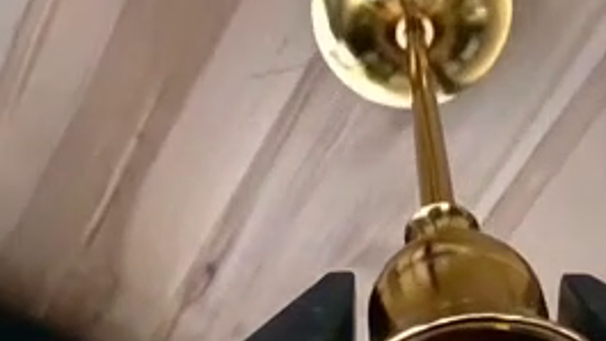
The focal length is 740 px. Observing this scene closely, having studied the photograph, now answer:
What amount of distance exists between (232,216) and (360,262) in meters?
0.05

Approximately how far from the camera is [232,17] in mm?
273

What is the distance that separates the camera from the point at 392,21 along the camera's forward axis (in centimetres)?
24.2

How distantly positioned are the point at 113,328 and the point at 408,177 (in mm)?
142

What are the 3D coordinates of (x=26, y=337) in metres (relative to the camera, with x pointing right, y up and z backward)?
(-0.109, -0.066, -0.305)

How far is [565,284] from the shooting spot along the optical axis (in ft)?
0.32

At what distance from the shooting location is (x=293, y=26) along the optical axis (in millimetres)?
271

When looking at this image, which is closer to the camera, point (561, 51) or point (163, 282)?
point (561, 51)

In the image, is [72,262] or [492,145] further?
[72,262]

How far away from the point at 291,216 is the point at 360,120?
0.05 metres

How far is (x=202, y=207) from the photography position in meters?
0.30

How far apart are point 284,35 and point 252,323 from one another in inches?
4.71

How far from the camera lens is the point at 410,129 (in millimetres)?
274

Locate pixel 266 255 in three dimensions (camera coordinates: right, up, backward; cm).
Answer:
(-1.4, -3.4, -30.0)

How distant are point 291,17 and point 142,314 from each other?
13.9cm

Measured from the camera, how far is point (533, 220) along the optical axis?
10.90 inches

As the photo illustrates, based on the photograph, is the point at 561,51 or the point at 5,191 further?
the point at 5,191

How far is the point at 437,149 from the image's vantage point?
0.14 metres

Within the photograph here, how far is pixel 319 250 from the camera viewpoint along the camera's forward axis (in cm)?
29.5

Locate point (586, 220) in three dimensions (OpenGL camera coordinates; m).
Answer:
(0.109, -0.019, -0.273)

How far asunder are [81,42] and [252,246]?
0.10 meters
